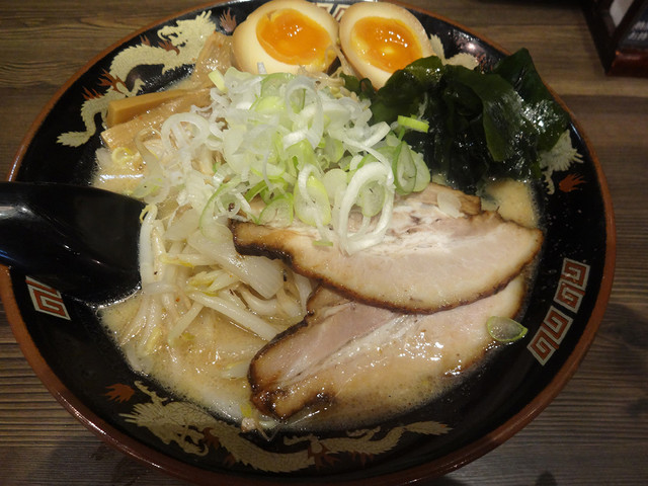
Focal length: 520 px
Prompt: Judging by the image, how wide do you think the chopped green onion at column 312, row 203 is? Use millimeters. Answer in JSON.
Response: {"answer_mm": 11}

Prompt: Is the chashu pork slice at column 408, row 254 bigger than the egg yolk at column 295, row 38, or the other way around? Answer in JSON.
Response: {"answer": "chashu pork slice"}

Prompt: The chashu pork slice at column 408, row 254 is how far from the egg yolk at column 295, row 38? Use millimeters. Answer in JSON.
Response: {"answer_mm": 119}

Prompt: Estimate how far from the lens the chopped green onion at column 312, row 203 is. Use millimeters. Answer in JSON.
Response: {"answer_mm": 173}

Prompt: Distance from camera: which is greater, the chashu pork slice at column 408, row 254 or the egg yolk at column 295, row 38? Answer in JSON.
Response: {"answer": "egg yolk"}

